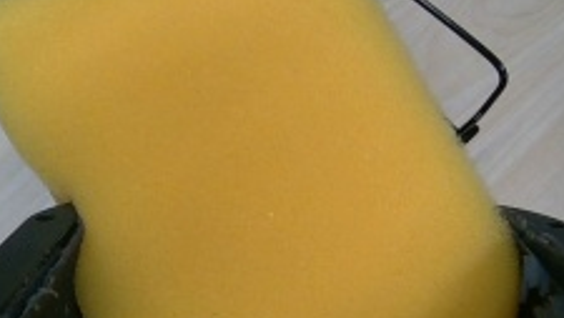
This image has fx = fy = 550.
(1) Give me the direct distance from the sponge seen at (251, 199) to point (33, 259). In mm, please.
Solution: approximately 36 millimetres
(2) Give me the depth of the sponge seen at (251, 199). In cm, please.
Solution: approximately 9.2 centimetres
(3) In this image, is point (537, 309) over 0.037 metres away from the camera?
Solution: yep
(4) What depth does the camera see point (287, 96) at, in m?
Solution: approximately 0.099 metres
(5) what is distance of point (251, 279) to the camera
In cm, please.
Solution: approximately 8.7 centimetres
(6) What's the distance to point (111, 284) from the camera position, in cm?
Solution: approximately 8.8 centimetres
